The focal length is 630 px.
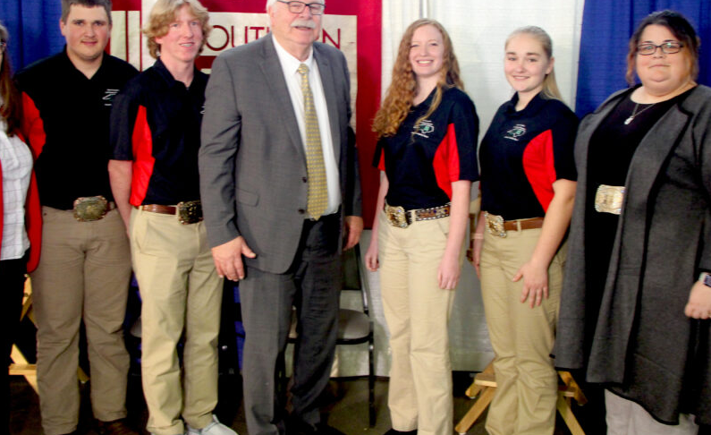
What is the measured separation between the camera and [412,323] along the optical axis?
8.21 feet

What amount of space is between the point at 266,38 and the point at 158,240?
874 millimetres

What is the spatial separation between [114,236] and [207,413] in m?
0.85

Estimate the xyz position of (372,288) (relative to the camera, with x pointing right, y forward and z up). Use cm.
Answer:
(9, 348, -39)

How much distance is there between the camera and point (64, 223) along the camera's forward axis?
245 cm

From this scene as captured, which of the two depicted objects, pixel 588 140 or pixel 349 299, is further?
pixel 349 299

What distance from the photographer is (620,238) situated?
2027mm

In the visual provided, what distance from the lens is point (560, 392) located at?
2758mm

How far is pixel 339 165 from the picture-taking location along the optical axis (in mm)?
2482

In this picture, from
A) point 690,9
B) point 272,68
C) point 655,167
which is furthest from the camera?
point 690,9

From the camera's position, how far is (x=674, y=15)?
6.46 feet

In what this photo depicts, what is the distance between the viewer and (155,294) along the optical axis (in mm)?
2455

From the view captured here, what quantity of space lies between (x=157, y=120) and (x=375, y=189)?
128 centimetres

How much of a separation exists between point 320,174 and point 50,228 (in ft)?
3.60

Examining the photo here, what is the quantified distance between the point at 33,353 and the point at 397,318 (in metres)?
2.04

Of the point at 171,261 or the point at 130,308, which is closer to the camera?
the point at 171,261

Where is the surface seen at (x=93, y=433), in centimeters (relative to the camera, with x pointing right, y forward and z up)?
(-117, 278, -96)

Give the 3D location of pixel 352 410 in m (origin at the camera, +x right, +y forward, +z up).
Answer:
(-0.01, 3.08, -0.94)

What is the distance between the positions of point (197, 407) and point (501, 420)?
1259mm

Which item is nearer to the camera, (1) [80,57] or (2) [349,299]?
(1) [80,57]

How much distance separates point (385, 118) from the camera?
2.50 m

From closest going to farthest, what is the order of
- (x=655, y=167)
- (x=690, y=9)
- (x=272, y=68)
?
(x=655, y=167) < (x=272, y=68) < (x=690, y=9)

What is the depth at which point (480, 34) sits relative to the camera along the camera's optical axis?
3.22 m
